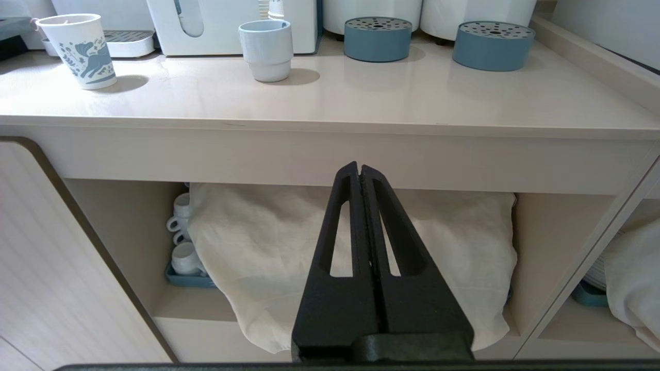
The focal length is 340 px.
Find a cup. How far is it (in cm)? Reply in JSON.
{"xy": [264, 35], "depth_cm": 45.7}
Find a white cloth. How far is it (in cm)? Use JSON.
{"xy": [255, 222], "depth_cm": 72.1}
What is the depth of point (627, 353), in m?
0.69
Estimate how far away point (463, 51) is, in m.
0.55
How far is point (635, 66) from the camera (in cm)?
47.2
